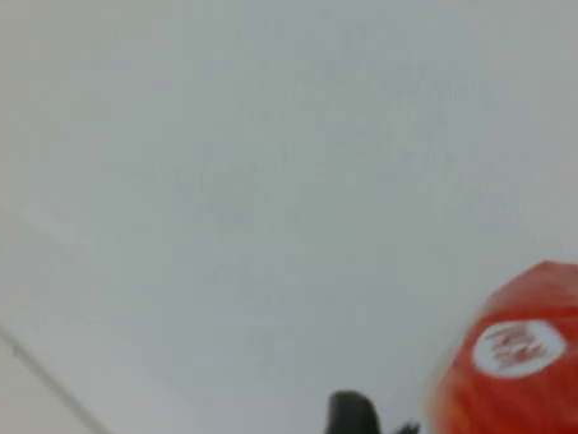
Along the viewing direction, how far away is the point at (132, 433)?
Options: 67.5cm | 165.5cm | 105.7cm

67.5cm

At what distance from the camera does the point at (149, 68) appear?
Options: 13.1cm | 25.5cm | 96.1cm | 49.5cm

49.5cm

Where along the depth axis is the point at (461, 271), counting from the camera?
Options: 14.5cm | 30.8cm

30.8cm

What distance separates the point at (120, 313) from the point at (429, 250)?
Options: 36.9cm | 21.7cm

36.9cm

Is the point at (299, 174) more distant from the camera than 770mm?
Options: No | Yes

No

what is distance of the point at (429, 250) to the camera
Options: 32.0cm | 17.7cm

32.0cm

